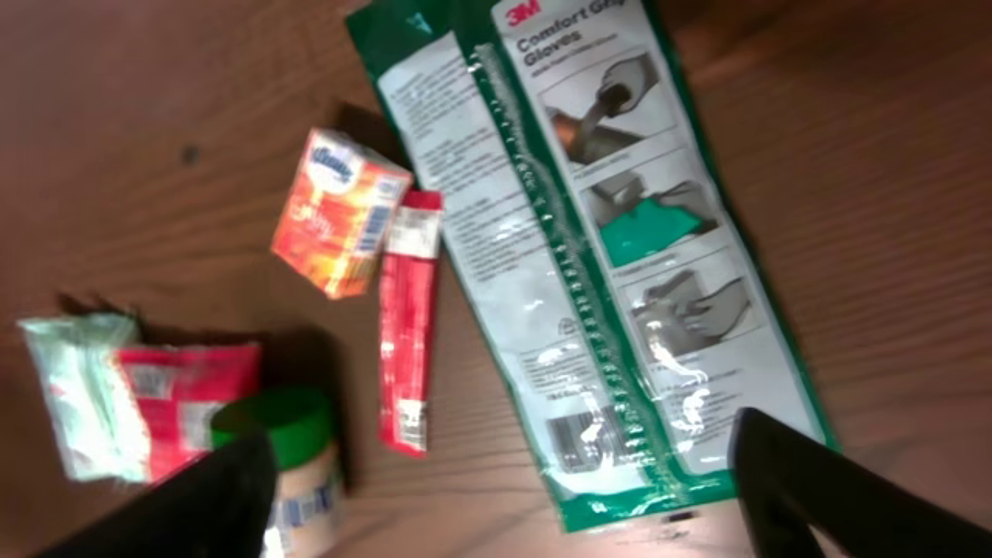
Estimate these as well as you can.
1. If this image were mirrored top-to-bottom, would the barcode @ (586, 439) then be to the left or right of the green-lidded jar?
Right.
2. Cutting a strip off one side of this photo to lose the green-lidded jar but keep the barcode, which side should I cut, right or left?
Left.
